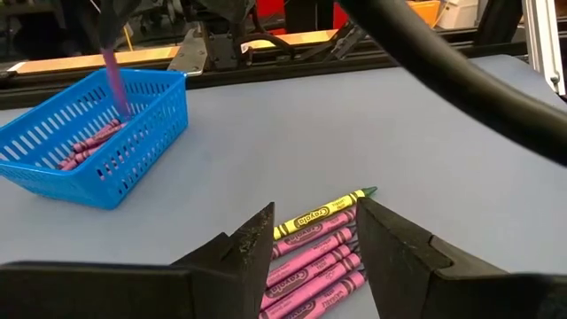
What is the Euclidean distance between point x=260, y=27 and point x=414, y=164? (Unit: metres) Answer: 0.285 m
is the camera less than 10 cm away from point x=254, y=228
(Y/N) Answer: Y
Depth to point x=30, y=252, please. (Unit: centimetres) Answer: 21.1 cm
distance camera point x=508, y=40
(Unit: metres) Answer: 0.370 m
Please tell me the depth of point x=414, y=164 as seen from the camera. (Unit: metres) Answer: 0.245 m
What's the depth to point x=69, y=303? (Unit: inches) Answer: 1.4 in
